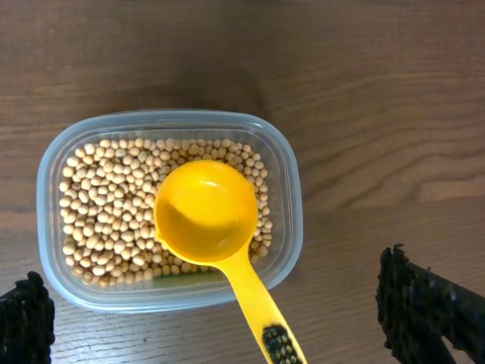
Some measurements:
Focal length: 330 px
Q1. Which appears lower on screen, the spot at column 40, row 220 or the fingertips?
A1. The fingertips.

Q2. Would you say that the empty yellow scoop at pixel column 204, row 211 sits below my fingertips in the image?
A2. No.

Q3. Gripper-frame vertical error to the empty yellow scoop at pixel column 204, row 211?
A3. 1.4 in down.

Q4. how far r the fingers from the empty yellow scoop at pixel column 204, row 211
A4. Around 4.6 in.

